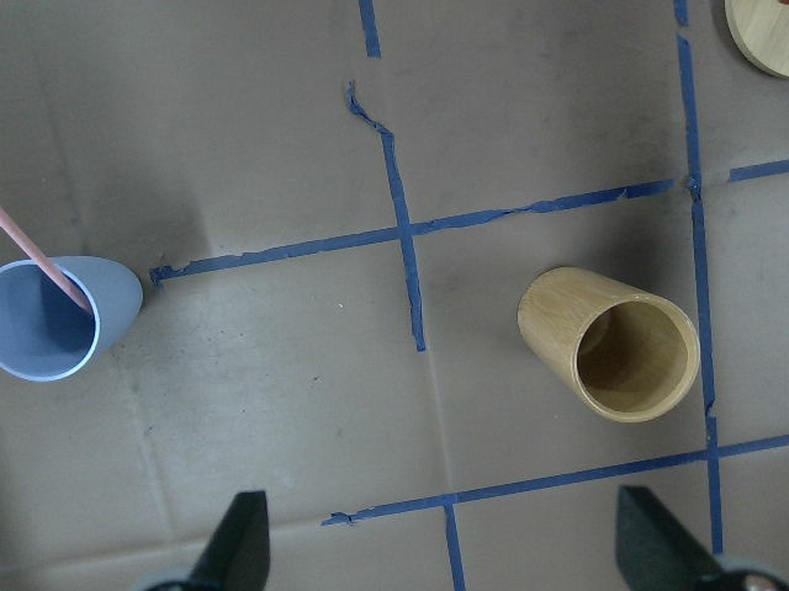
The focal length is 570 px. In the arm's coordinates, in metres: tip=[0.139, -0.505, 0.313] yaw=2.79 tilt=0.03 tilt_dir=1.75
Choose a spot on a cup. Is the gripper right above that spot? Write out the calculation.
Cup: pixel (56, 320)
Spot straight below the gripper: (407, 321)
Offset right in the image: about -0.260 m
Offset up in the image: about 0.011 m
Image right, in the arm's axes = (cos(yaw), sin(yaw)) = (cos(2.79), sin(2.79)) = (-0.939, 0.344)
Image up, in the arm's axes = (-sin(yaw), cos(yaw)) = (-0.344, -0.939)
Move = offset right * image right + offset up * image up = -0.260 * (-0.939, 0.344) + 0.011 * (-0.344, -0.939) = (0.240, -0.100) m
New position = tip + move = (0.139, -0.505) + (0.240, -0.100) = (0.379, -0.605) m
Length of the move = sqrt(0.240^2 + (-0.100)^2) = 0.260 m
Lined up (within 0.02 m)? 0.260 >= 0.02, so no
